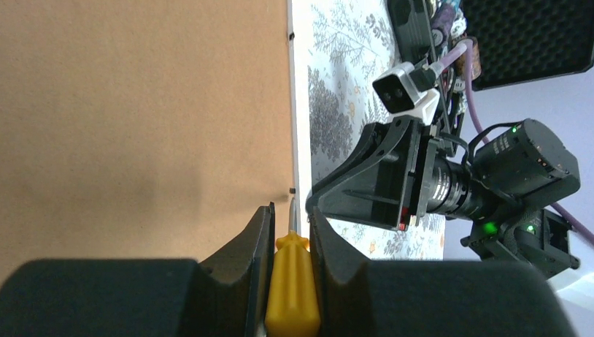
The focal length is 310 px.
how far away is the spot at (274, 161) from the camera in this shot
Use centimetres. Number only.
23.5
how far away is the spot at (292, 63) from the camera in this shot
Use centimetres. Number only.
24.9
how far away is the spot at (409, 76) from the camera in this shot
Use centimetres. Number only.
29.6
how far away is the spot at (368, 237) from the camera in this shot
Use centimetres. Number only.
42.0
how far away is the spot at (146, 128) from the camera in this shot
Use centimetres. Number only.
15.5
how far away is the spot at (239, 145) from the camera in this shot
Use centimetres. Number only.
20.6
